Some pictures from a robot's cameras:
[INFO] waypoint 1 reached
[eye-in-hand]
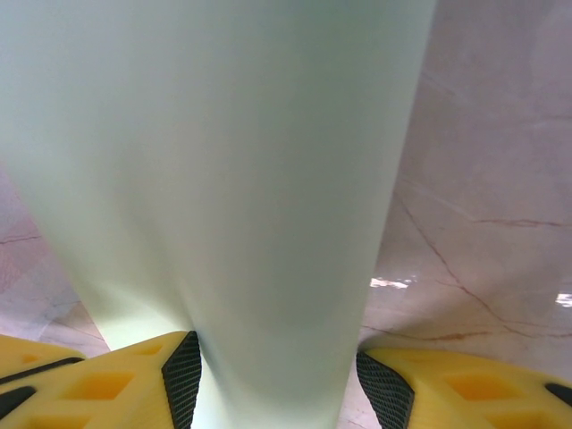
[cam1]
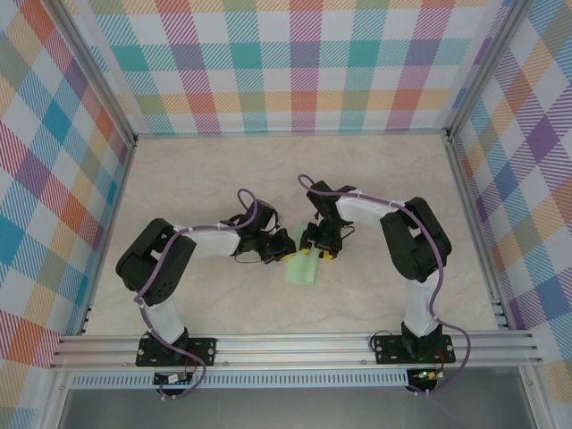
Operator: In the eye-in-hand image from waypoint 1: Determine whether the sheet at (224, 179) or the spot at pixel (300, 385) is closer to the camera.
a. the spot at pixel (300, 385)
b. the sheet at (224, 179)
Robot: b. the sheet at (224, 179)
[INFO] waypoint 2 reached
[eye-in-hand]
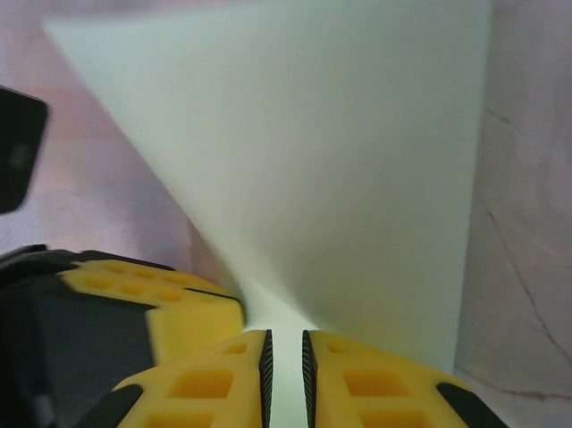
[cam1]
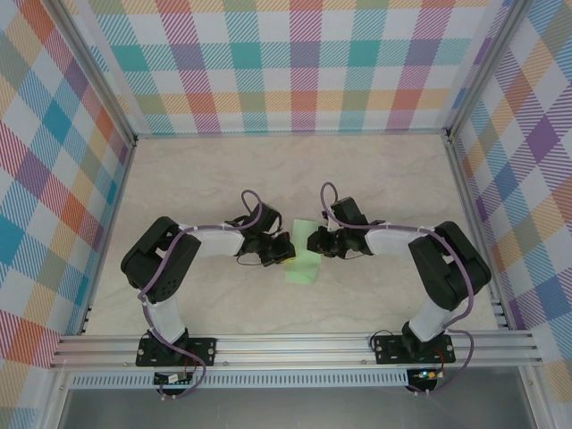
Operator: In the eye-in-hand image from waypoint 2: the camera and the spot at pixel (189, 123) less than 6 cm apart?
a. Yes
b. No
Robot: b. No
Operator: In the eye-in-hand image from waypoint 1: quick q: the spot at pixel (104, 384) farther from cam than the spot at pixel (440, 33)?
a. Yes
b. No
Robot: a. Yes
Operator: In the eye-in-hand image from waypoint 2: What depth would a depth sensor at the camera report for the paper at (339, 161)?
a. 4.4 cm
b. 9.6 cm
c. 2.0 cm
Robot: b. 9.6 cm
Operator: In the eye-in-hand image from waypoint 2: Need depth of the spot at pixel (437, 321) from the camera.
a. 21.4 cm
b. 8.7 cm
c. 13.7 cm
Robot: b. 8.7 cm
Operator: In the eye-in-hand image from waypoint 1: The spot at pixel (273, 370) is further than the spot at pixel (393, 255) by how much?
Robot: 3.1 cm.
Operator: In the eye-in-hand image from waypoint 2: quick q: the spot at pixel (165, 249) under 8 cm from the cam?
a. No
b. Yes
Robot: a. No
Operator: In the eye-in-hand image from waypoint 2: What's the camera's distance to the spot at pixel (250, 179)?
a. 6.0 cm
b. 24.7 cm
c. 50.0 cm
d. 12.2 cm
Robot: d. 12.2 cm
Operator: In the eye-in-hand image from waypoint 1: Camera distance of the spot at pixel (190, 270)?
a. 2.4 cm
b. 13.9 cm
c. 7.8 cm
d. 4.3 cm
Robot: c. 7.8 cm
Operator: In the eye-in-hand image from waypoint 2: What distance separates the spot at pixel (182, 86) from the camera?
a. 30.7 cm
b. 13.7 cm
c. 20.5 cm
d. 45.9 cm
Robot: b. 13.7 cm
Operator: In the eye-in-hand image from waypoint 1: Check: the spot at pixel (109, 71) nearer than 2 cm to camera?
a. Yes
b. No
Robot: b. No
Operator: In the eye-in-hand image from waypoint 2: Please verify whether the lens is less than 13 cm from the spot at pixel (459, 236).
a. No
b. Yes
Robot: b. Yes
